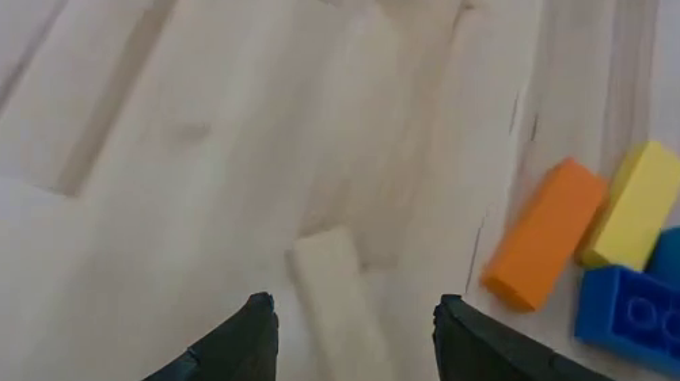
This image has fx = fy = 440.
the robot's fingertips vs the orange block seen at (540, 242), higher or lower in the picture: lower
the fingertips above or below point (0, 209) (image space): below
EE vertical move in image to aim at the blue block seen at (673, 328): down
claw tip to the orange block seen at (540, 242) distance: 119 mm
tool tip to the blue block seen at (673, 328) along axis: 61 mm
